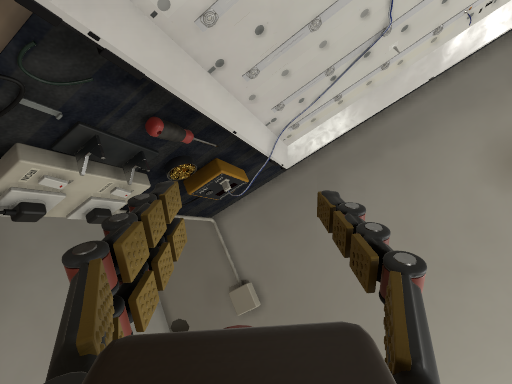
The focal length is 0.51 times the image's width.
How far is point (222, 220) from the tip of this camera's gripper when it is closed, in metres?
0.967

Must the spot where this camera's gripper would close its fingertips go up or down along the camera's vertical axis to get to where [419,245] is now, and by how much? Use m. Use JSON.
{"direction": "down", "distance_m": 0.147}

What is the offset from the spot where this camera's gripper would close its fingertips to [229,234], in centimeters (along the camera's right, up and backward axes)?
(-10.4, -15.7, -93.0)

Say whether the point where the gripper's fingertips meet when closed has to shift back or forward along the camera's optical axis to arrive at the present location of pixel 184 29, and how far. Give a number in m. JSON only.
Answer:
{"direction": "forward", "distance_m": 0.140}

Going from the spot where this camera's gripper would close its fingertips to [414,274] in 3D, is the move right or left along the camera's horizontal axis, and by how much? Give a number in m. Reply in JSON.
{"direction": "right", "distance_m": 0.060}

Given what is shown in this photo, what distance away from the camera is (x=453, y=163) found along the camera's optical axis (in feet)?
2.675

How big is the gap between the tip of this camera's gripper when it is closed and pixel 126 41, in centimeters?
23.0

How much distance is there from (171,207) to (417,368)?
0.439ft

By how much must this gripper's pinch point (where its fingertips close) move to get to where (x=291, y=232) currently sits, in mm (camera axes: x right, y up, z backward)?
(134, -133, -825)

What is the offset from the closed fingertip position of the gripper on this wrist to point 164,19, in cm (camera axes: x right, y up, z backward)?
(-9.4, 20.0, -12.0)

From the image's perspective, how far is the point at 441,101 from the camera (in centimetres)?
85.0

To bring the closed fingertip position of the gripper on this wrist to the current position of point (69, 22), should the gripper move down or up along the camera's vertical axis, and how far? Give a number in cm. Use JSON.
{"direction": "up", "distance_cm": 15.8}

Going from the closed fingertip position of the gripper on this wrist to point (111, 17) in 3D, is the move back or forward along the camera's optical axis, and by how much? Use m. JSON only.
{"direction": "forward", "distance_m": 0.081}

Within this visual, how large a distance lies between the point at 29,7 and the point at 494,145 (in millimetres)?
1035

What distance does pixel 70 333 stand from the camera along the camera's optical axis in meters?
0.063

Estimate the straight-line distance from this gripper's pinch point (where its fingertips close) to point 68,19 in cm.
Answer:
22.7

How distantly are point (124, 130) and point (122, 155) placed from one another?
62 millimetres

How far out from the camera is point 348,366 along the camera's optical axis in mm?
26

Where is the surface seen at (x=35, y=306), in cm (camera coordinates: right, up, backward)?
(-65.6, -34.1, -80.4)

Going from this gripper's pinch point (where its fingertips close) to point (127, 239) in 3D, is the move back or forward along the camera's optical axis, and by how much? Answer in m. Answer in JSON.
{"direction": "back", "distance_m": 0.062}
